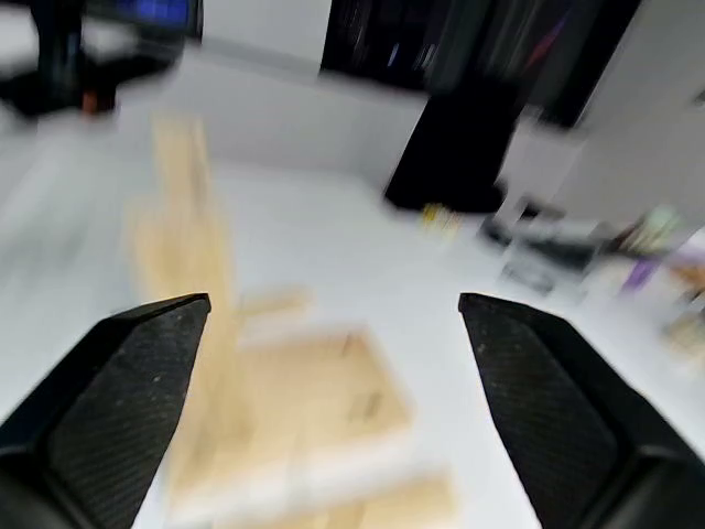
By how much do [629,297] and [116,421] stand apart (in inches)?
39.09

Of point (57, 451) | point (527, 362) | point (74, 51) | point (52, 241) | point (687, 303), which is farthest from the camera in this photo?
point (687, 303)

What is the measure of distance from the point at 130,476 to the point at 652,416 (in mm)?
91

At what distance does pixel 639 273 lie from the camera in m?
0.799

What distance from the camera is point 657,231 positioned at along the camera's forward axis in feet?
2.871

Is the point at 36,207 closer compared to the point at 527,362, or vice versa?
the point at 527,362

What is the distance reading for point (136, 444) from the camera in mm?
67

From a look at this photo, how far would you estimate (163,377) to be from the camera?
0.078 m

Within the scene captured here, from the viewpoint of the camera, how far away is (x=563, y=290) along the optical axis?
28.57 inches

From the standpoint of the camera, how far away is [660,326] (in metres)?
0.682

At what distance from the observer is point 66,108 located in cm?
27.8

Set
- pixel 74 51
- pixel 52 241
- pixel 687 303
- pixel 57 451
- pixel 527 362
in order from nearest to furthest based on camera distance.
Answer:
pixel 57 451
pixel 527 362
pixel 74 51
pixel 52 241
pixel 687 303

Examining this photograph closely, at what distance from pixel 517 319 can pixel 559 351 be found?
0.013m

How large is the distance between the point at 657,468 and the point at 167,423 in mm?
91

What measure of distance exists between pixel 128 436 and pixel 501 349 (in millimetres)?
83

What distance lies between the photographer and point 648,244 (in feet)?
2.931

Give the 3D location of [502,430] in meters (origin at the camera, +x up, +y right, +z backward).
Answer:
(-0.035, 0.038, -0.080)

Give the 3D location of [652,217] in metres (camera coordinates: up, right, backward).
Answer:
(0.175, 0.819, -0.880)

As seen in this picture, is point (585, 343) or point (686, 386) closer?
point (585, 343)

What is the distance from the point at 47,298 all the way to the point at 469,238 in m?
0.823

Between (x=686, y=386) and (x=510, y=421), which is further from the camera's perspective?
(x=686, y=386)

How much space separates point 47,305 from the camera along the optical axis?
0.397 meters

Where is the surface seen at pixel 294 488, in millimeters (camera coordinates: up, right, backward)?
(-173, -40, -284)
